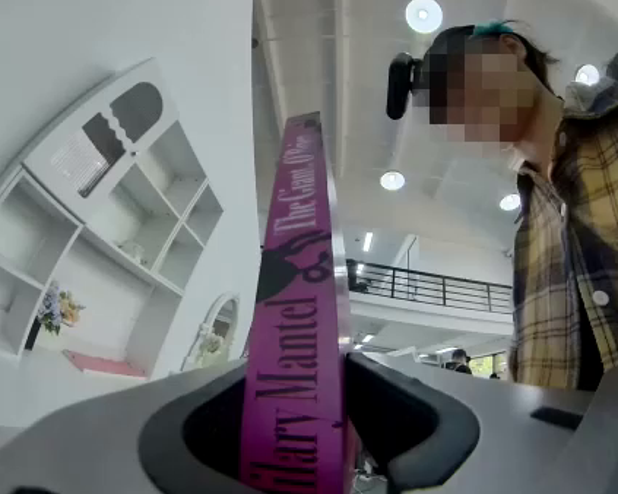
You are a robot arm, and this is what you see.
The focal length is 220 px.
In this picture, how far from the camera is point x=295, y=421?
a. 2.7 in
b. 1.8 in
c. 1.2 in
a.
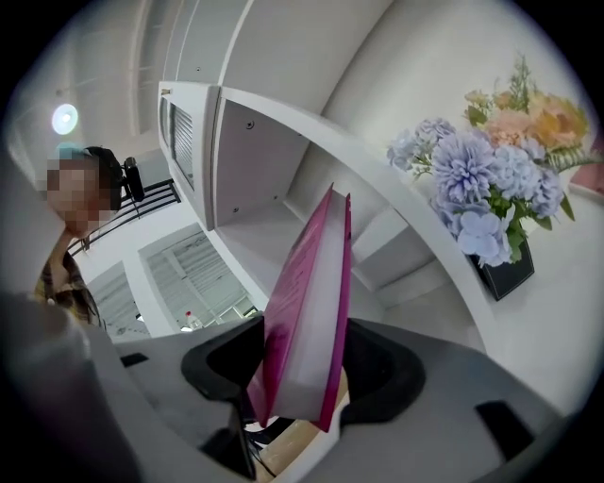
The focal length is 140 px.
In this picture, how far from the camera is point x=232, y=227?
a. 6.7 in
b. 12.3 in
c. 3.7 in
b.
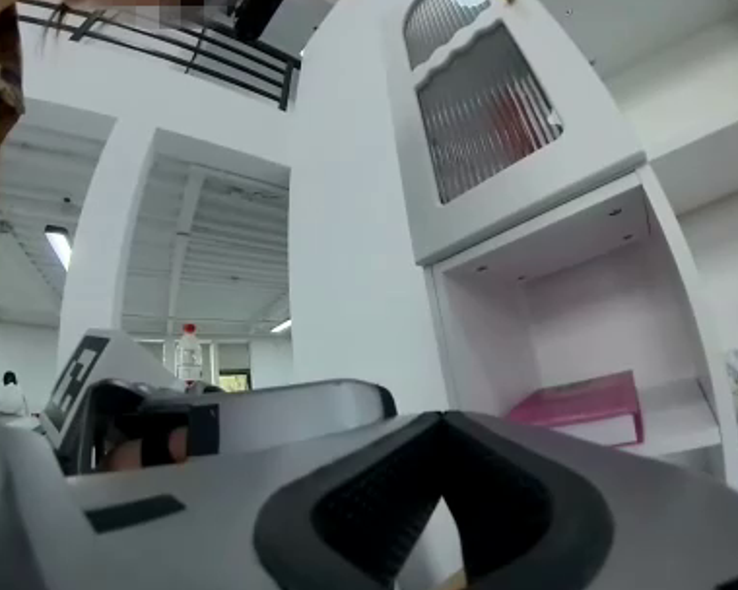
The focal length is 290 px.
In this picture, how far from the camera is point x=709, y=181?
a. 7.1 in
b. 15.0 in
a.
